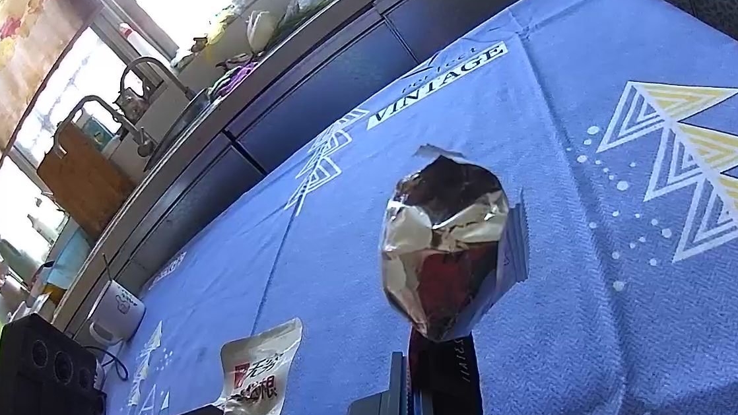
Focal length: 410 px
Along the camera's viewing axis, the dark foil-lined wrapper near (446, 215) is 0.08 m out.
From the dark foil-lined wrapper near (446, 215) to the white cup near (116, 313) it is 0.71 m.
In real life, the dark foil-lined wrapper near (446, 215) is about 0.04 m long.
